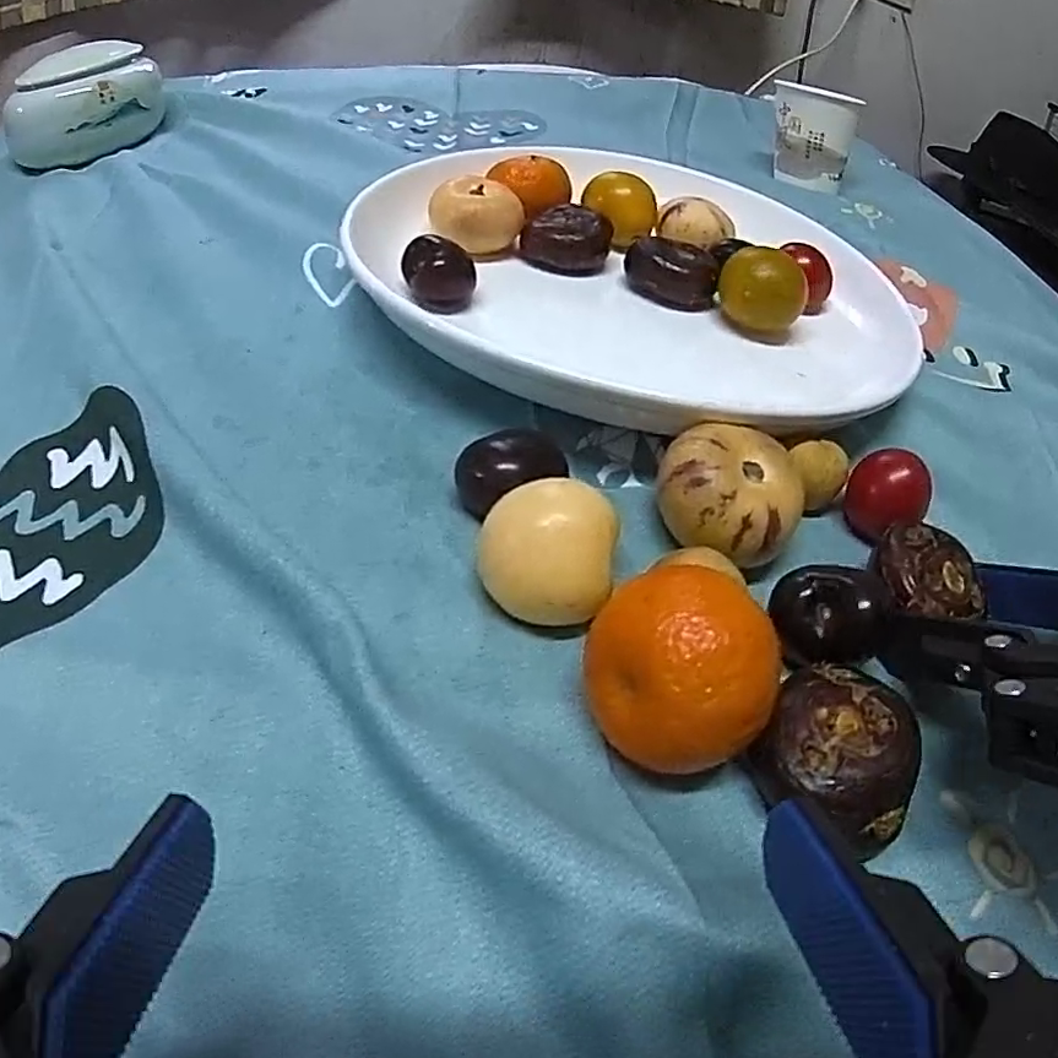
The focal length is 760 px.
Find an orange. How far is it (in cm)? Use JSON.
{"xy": [679, 658], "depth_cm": 15.0}
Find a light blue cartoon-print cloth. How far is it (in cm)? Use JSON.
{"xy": [72, 515], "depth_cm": 21.2}
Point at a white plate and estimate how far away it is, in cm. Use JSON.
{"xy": [591, 348], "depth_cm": 28.2}
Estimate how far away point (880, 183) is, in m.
0.491
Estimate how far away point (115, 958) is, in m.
0.074
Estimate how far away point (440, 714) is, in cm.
17.7
